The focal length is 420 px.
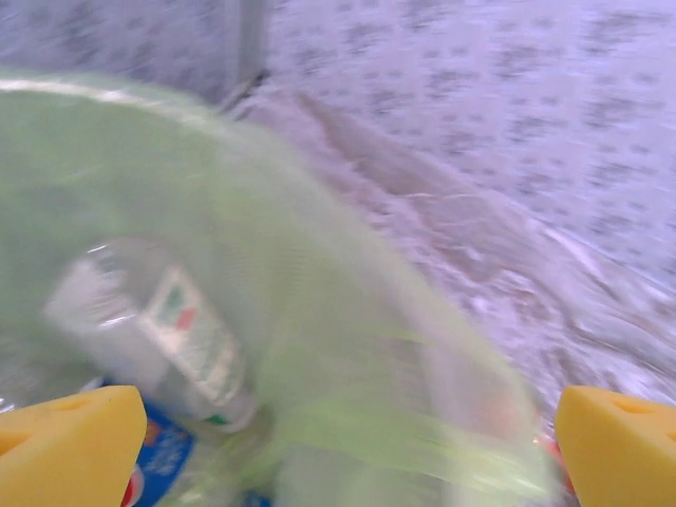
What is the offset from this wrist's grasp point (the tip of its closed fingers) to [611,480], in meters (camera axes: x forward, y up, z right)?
(-0.018, -0.006, 0.048)

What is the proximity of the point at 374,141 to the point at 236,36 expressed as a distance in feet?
0.74

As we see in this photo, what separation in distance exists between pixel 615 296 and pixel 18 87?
0.64 metres

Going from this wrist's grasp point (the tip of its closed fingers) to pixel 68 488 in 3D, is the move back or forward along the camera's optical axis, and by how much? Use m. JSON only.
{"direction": "back", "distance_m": 0.022}

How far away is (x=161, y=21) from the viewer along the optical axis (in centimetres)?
40.5

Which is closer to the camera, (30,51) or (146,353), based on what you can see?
(146,353)

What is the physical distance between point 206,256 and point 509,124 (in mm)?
430

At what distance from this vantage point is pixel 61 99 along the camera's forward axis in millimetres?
157

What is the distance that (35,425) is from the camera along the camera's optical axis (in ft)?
0.23

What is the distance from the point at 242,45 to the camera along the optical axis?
0.56 meters

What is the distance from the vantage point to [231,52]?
55.5 centimetres

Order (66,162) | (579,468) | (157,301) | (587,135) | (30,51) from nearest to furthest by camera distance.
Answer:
(579,468) < (66,162) < (157,301) < (30,51) < (587,135)

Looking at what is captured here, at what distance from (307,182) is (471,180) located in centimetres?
47.1

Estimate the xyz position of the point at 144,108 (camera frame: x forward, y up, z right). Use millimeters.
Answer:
(161, 57, -78)

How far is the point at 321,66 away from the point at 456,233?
290 millimetres

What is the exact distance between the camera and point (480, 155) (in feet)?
1.84

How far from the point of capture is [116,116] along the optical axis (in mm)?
164

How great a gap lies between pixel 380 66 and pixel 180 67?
0.24 metres

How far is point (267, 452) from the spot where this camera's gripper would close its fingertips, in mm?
286

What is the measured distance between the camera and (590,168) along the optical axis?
1.663 ft

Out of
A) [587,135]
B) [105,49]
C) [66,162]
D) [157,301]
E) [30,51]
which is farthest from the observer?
[587,135]

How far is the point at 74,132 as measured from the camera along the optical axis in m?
0.17

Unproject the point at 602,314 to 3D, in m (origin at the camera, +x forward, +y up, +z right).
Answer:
(0.529, -0.077, 0.334)

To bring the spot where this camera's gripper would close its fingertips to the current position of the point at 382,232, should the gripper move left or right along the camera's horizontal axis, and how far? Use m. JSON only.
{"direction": "right", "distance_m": 0.047}

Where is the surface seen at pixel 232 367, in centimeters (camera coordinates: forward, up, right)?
(28.1, -7.7, -7.5)

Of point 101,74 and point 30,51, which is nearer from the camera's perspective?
point 30,51

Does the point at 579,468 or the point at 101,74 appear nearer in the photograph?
the point at 579,468
